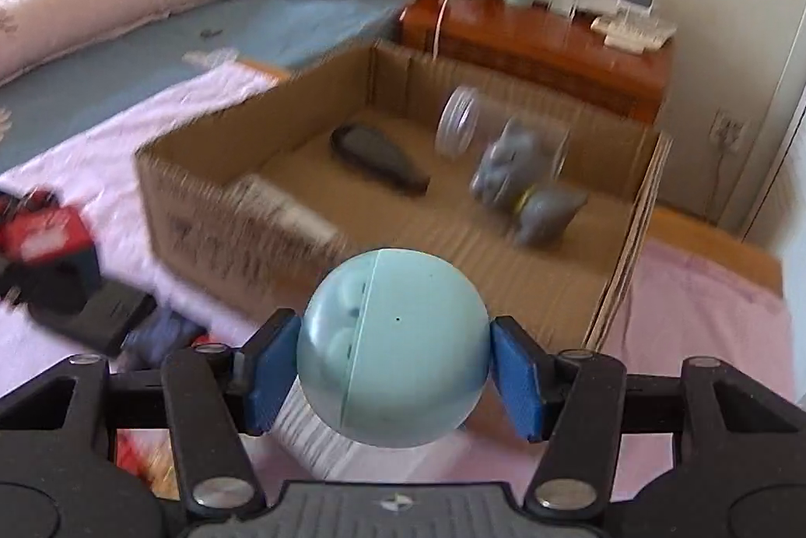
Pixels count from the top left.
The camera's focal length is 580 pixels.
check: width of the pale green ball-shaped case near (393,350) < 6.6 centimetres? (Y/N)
Y.
